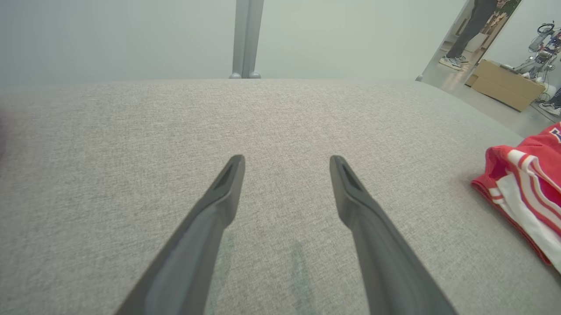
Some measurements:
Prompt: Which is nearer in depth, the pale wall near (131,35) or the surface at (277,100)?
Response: surface at (277,100)

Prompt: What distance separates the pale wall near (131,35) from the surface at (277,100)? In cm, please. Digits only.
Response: 41.3

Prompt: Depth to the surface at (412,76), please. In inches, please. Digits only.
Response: 42.5

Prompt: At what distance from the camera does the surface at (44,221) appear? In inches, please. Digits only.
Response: 4.8

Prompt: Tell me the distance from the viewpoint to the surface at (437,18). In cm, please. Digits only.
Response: 88.9

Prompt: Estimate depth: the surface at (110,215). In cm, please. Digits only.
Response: 13.3

